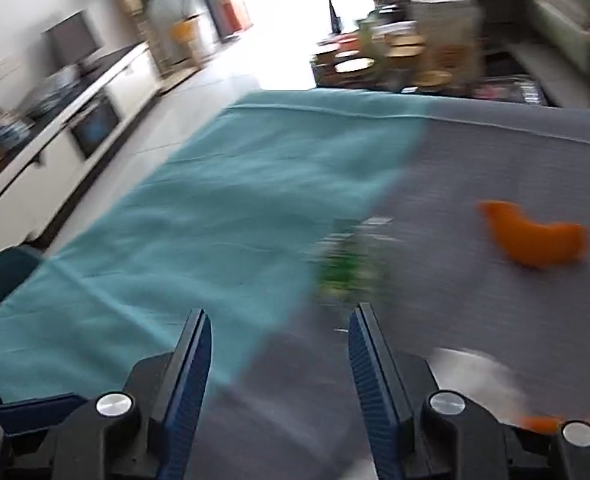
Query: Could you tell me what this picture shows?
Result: A dark two-fingered gripper reaches over a teal and grey surface with a small clear and green item, a curved orange piece and a crumpled-looking white item, with a blurry room behind.
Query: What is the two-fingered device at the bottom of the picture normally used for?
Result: It is used for grasping and moving objects.
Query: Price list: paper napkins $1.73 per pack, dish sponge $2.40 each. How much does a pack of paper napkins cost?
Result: A pack of paper napkins costs $1.73.
Query: Depth to the orange peel at (536, 242), please. Give it in centimeters. Digits only.
Result: 20.6
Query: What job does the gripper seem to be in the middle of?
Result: Picking up items from a surface
Query: Verify: the spot at pixel (498, 265) has smaller depth from the camera than the spot at pixel (18, 89). Return a boolean.
Result: true
Query: Please tell me the depth of the spot at (422, 46) as seen from the camera. Give it in centimeters. Digits only.
Result: 95.1
